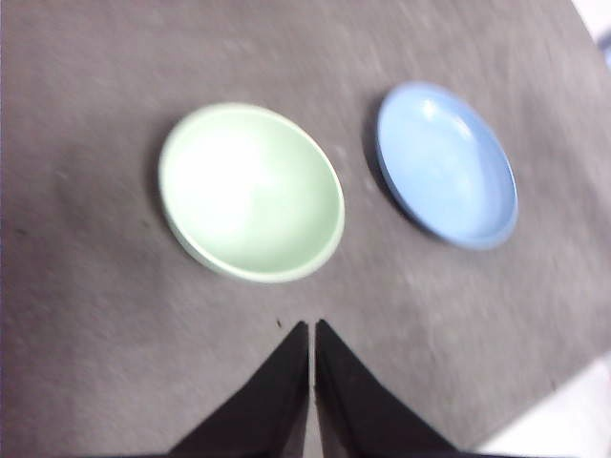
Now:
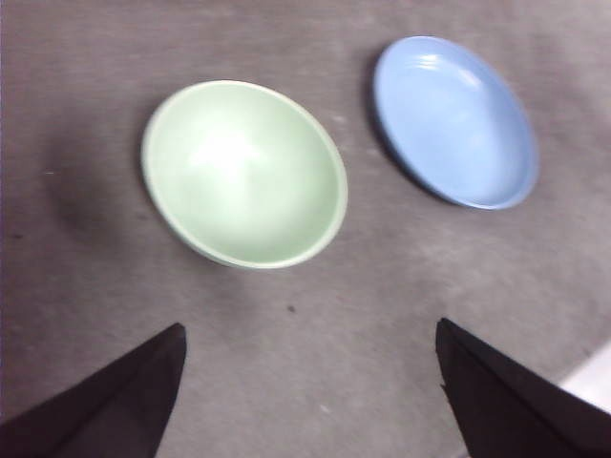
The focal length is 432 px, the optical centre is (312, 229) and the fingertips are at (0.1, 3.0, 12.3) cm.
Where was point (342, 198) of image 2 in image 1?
[341, 222]
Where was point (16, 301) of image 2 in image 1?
[13, 294]
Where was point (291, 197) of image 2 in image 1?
[292, 218]
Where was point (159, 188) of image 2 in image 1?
[170, 197]
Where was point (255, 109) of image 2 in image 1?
[268, 135]
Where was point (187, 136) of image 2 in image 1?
[201, 153]
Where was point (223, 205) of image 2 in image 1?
[228, 221]
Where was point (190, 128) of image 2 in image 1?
[205, 145]
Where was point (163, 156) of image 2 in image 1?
[178, 169]
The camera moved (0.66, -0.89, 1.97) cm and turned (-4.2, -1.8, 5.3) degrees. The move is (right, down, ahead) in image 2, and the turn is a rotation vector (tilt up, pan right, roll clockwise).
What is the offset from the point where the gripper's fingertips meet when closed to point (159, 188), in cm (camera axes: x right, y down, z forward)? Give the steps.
In image 1: (170, 197)
Lens distortion: small
Without the rotation = (170, 197) rotated by (4.2, 1.8, -5.3) degrees = (180, 178)
Parallax in x = 180 − 159 = 21 px
Pixels from centre = 180 − 312 = -132 px
Depth = (focal length × move right − pixels from centre × move ahead) ÷ parallax = (432 × 0.66 − (-132) × 1.97) ÷ 21 = (285.12 − (-260.04)) ÷ 21 = 545.16 ÷ 21 = 26.0 cm
Right of the camera = (x − centre x) × depth ÷ focal length = (159 − 312) × 26.0 ÷ 432 = -9.2 cm
Down from the camera = (y − centre y) × depth ÷ focal length = (188 − 229) × 26.0 ÷ 432 = -2.5 cm
Offset = (right, down, depth) − fingertips = (-9.2, -2.5, 26.0) − (0.1, 3.0, 12.3) = (-9.3, -5.5, 13.7) cm
Would the fingertips close on that exact spot? no
